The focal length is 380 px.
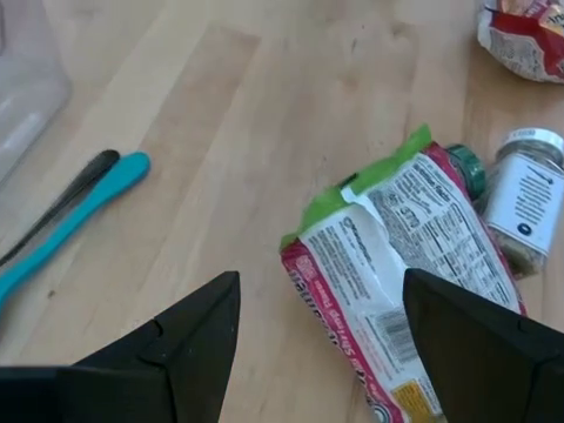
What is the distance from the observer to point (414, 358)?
0.609ft

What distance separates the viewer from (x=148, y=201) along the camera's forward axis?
0.256 meters

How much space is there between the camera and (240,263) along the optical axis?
0.245 meters

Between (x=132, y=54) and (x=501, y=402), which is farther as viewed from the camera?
(x=132, y=54)

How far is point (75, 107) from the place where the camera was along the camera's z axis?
28.0cm

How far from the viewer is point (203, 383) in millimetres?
75

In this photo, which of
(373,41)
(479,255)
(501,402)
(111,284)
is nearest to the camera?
(501,402)

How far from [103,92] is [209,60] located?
8.7cm

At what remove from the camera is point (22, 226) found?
23.9cm

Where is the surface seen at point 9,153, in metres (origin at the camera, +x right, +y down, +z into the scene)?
(-0.186, -0.040, 0.259)

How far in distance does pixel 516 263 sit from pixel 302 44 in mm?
242

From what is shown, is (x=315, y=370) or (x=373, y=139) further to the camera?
(x=373, y=139)

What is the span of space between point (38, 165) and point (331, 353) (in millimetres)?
230

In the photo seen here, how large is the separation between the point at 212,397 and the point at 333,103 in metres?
0.268

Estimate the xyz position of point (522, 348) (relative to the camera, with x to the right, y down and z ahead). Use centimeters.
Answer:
(3.9, 2.2, 6.1)

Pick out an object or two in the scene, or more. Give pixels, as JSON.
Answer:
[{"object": "green-and-pink snack bag", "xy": [398, 282]}]

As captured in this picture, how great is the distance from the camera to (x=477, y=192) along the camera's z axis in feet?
0.811

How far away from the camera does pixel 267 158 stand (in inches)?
11.05
